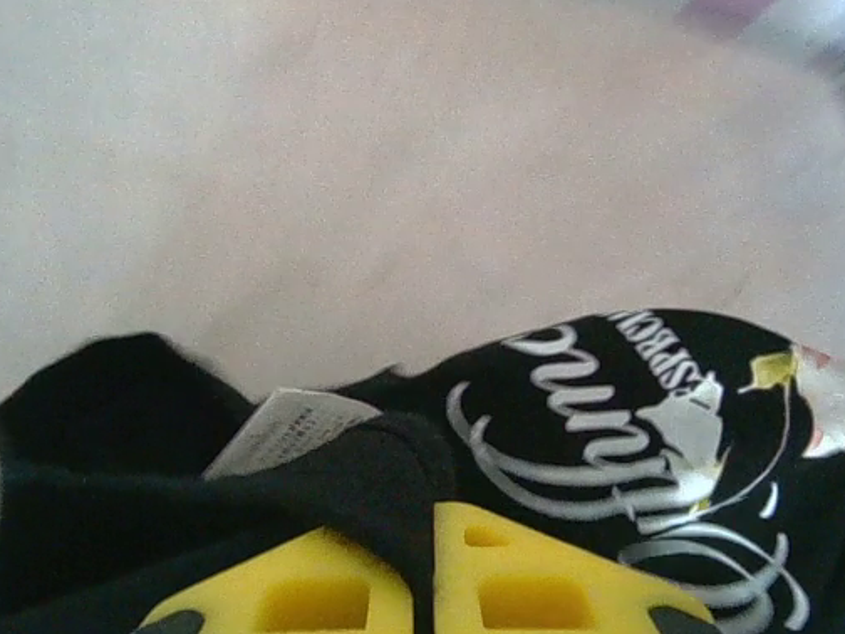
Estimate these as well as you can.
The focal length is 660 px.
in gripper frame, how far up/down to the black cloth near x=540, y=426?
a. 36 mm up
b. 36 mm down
b

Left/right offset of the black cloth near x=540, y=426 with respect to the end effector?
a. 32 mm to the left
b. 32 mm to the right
b

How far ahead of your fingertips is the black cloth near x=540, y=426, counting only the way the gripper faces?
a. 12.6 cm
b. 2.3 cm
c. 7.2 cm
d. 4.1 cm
c

